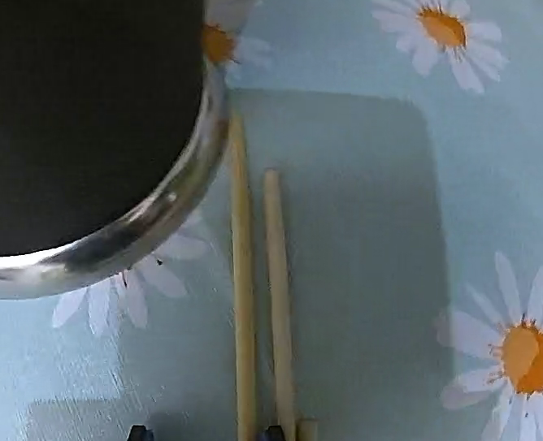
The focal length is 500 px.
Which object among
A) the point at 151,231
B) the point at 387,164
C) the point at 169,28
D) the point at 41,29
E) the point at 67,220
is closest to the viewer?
the point at 41,29

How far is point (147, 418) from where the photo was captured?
0.395ft

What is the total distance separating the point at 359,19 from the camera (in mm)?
186

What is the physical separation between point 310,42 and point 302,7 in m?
0.019

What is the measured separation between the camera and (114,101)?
9.3 centimetres

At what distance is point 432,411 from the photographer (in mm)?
132

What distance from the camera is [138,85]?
0.096 metres

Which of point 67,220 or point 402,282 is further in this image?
point 402,282

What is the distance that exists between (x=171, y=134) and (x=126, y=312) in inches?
1.94

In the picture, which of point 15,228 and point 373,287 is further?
point 373,287

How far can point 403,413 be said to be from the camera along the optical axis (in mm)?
131

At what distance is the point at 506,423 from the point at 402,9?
16.1 centimetres

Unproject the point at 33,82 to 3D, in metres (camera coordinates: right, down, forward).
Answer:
(-0.037, -0.024, 0.073)

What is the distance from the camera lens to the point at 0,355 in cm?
12.0

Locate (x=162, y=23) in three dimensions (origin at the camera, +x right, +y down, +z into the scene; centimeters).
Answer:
(-1.9, -3.8, 8.9)

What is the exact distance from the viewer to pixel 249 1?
18.2cm

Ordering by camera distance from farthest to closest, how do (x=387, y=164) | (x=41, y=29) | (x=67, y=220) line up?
(x=387, y=164) → (x=67, y=220) → (x=41, y=29)

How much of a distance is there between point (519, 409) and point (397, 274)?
0.059m

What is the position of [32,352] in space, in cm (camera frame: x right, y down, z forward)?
(-6.5, 3.5, 12.2)

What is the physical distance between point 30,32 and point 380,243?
4.48 inches

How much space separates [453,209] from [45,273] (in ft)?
0.414

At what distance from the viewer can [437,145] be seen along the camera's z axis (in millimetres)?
167

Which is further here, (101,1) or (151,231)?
(151,231)
